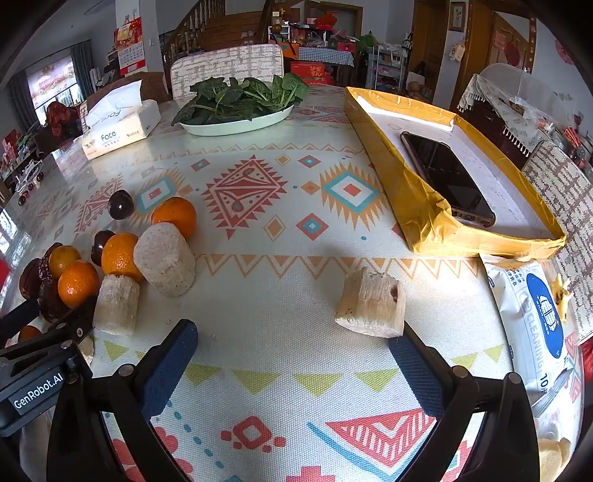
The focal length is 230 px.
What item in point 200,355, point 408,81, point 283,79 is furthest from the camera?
point 408,81

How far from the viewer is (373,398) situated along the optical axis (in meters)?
0.092

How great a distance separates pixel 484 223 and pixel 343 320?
0.590ft

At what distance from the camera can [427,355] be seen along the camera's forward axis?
0.235 ft

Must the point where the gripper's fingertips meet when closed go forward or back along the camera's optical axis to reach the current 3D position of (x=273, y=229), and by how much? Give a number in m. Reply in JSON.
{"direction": "forward", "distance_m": 0.028}

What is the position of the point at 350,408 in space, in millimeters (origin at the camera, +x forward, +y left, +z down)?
(90, -28, 74)

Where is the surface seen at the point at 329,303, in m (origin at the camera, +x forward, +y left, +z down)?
(0.125, -0.021, 0.026)

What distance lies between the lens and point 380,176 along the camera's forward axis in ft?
0.626

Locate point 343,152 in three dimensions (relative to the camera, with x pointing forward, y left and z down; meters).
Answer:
(0.225, -0.054, -0.113)

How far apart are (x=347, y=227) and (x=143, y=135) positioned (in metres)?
0.350

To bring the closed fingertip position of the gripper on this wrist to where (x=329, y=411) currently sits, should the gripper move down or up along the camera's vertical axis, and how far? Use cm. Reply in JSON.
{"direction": "down", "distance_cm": 3.8}

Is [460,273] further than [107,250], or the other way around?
[460,273]

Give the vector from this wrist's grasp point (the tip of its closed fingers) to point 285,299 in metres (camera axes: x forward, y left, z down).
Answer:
(-0.003, 0.005, -0.012)

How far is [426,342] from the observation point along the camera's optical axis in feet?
0.354

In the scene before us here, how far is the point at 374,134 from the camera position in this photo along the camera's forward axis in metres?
0.185

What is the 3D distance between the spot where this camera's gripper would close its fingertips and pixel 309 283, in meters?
0.022

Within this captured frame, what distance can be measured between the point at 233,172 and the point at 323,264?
0.424ft

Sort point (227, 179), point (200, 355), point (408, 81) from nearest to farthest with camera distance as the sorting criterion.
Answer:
point (200, 355) → point (227, 179) → point (408, 81)

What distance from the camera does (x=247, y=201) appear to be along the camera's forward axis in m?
0.175

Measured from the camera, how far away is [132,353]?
101 mm

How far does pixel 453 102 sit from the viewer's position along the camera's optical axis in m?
1.565

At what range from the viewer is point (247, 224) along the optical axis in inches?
6.30

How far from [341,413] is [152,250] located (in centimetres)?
12.9

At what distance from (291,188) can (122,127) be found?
0.317 meters

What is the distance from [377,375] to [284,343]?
52 millimetres

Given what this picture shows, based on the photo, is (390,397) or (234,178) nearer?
(390,397)

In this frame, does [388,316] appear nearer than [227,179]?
Yes
